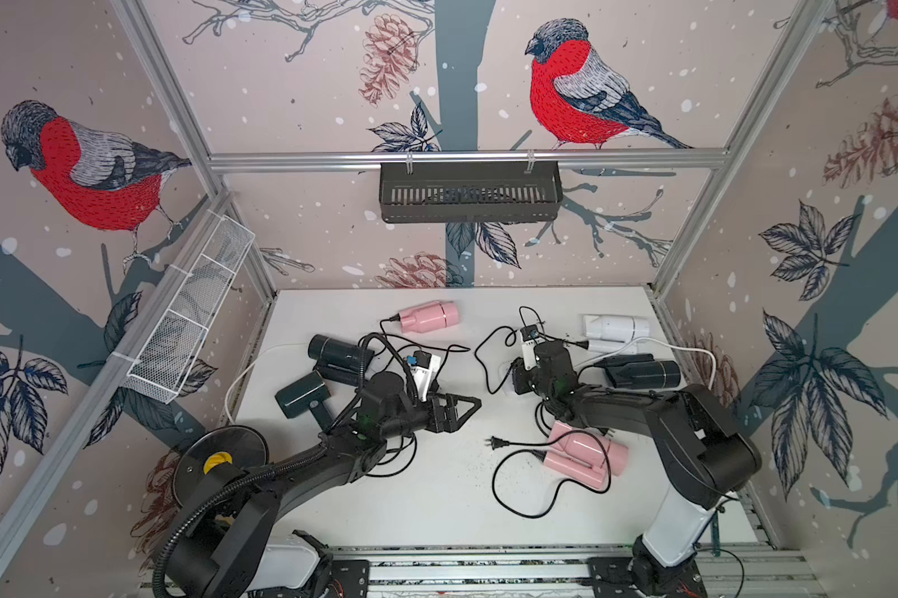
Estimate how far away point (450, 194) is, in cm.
106.4
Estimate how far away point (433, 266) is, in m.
1.224
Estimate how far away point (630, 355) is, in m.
1.047
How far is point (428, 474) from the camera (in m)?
0.877
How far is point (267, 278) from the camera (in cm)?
122.8
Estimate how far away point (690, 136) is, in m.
0.921
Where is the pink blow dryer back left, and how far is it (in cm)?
(425, 318), 108.8 cm
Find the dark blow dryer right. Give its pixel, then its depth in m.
(642, 372), 0.968 m
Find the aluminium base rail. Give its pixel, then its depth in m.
(453, 576), 0.761 m
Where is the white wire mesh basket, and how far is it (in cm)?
(223, 247), 105.1 cm
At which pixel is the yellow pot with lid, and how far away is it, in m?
(213, 459), 0.755 m
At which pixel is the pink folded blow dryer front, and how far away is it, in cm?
(585, 458), 86.2 cm
